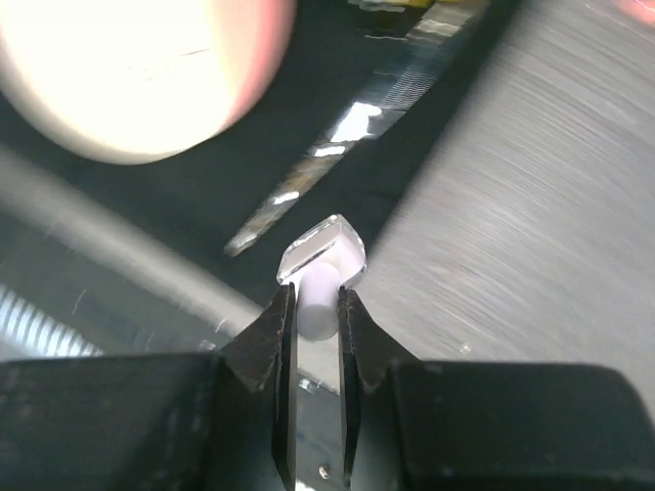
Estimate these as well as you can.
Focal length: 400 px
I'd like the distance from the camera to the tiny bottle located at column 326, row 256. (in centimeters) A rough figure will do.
16 centimeters from the camera.
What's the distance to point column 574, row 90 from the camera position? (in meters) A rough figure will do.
Close to 0.25 meters.
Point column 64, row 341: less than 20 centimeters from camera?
Nope.
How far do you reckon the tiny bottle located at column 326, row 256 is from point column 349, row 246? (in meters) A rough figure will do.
Best guess: 0.01 meters.
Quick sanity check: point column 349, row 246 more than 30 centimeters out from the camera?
Nope.
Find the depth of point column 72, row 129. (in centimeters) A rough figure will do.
That's 29 centimeters.
